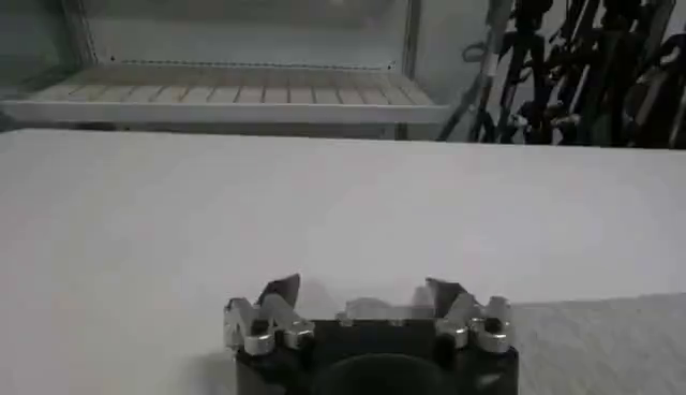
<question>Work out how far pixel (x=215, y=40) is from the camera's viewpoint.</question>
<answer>The depth is 101.8 cm.</answer>
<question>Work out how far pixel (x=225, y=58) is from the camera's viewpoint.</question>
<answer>The depth is 103.2 cm.</answer>
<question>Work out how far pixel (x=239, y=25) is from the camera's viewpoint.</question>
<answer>The depth is 100.8 cm.</answer>
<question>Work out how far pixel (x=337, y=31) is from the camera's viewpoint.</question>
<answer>The depth is 105.7 cm.</answer>
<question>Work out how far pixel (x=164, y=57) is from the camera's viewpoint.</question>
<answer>The depth is 100.9 cm.</answer>
